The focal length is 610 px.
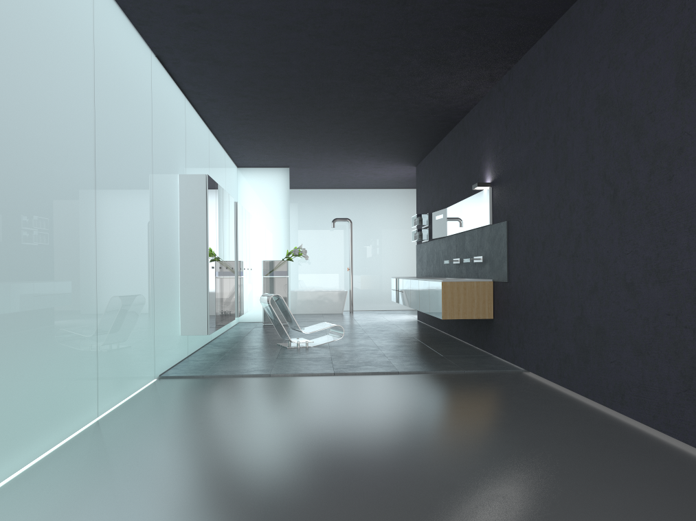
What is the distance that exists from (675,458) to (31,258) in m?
4.38

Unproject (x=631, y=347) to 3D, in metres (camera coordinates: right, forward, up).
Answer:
(2.28, 4.88, -0.70)

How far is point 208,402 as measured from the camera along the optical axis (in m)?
5.76

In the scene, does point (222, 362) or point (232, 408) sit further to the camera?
point (222, 362)

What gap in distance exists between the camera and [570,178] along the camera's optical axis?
19.8ft

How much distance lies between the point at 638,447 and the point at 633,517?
1310 millimetres

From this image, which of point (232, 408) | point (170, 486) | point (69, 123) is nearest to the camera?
point (170, 486)

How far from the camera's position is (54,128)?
4372mm

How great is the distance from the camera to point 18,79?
385 centimetres

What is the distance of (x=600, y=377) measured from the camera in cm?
542

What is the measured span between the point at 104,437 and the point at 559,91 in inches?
210

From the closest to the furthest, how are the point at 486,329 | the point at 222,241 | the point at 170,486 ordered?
1. the point at 170,486
2. the point at 486,329
3. the point at 222,241

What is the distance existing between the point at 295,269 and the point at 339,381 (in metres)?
12.1

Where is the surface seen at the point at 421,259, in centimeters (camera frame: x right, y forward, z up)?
(172, 1429, 3)

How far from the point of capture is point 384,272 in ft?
61.9

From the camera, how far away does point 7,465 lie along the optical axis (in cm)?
361

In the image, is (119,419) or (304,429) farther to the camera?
(119,419)

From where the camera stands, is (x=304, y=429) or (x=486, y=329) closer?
(x=304, y=429)

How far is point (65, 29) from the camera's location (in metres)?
4.60

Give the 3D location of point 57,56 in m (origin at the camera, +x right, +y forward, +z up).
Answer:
(-2.11, 4.44, 1.48)

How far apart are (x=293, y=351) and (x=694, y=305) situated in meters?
6.23

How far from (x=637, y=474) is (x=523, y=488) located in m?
0.77

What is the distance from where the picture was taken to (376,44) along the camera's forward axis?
22.8ft
